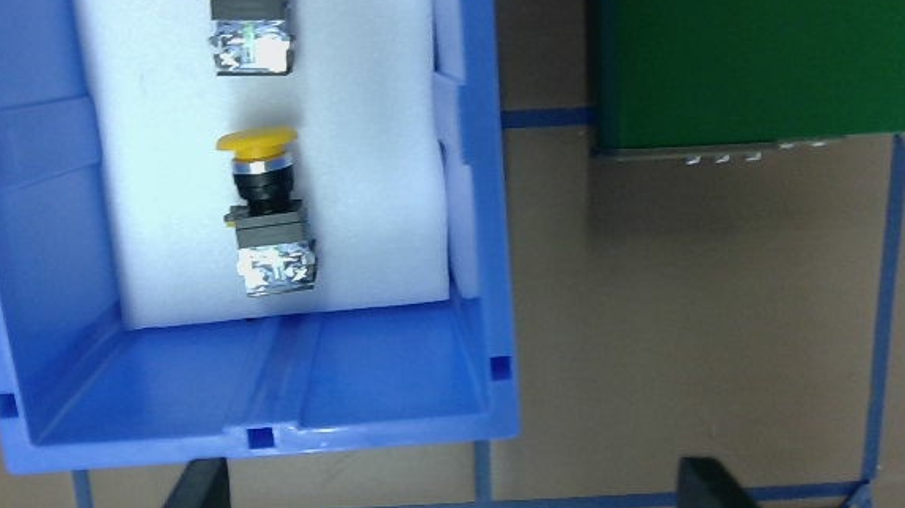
The horizontal offset in the image from the tool tip to the yellow-capped button is 7.8 centimeters to the left.
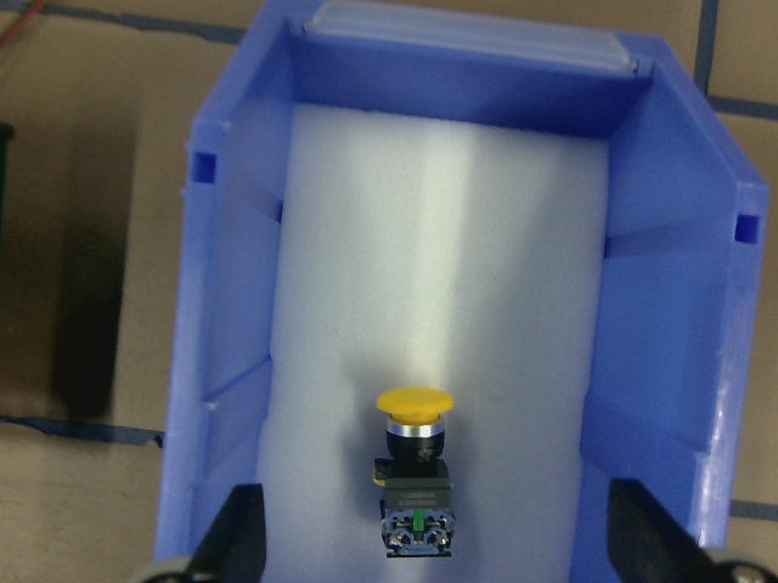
The horizontal offset in the image from the tool tip to the yellow-capped button is 0.2 centimeters to the left.
